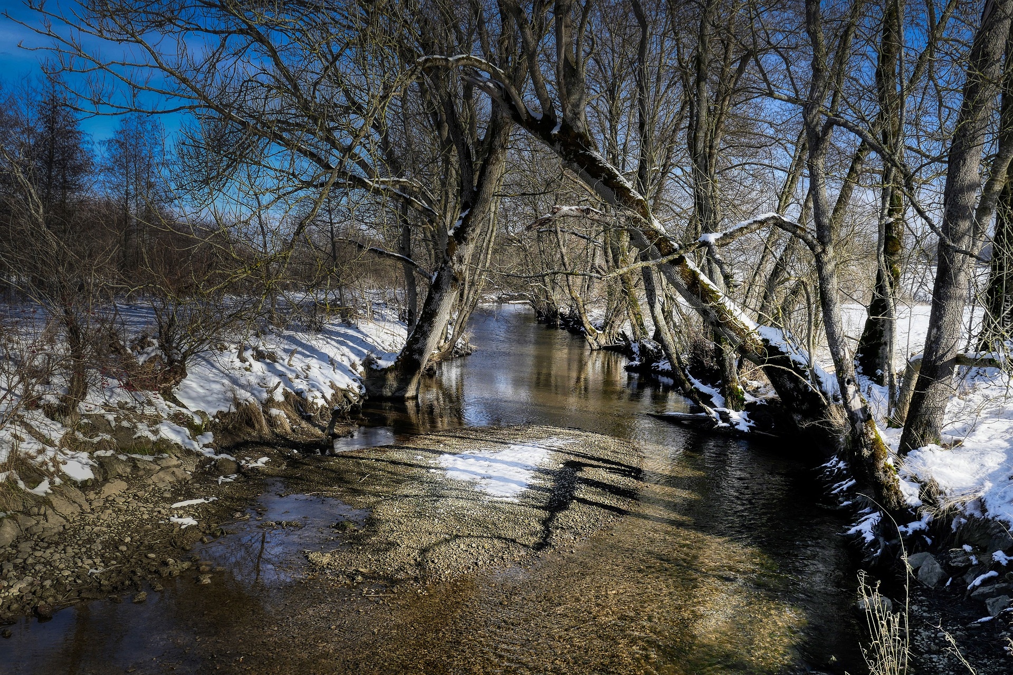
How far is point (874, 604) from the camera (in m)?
5.129
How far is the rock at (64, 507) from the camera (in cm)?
590.6
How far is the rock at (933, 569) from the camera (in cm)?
563.7
